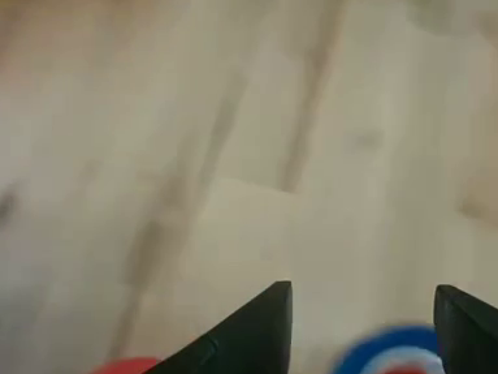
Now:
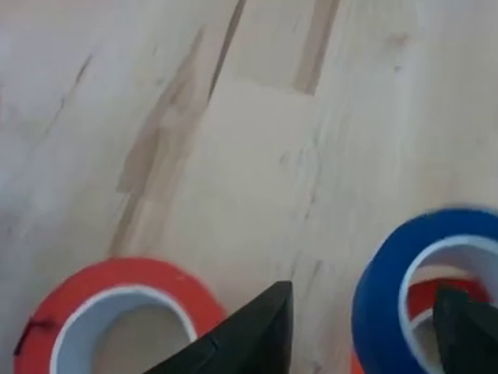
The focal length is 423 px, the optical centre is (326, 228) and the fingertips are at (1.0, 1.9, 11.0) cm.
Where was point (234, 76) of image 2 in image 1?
[224, 176]
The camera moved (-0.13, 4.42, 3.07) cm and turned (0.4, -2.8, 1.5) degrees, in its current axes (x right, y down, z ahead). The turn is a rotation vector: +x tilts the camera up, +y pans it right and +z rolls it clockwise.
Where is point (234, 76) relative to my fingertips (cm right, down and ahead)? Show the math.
Same point in image 1: (224, 176)
Lens distortion: small
Corrected for the turn = (224, 176) rotated by (-0.4, 2.8, -1.5) degrees = (244, 182)
Parallax in y = 182 − 76 = 106 px
Pixels from centre = 182 − 228 = -46 px
Depth = (focal length × move down − pixels from centre × move ahead) ÷ parallax = (423 × 4.42 − (-46) × 3.07) ÷ 106 = (1869.66 − (-141.22)) ÷ 106 = 2010.88 ÷ 106 = 19.0 cm
Right of the camera = (x − centre x) × depth ÷ focal length = (234 − 326) × 19.0 ÷ 423 = -4.1 cm
Down from the camera = (y − centre y) × depth ÷ focal length = (76 − 228) × 19.0 ÷ 423 = -6.8 cm
From the fingertips = (right, down, depth) − fingertips = (-4.1, -6.8, 19.0) − (1.0, 1.9, 11.0) = (-5.1, -8.7, 8.0) cm
If I closed now, would that point be between the fingertips? no
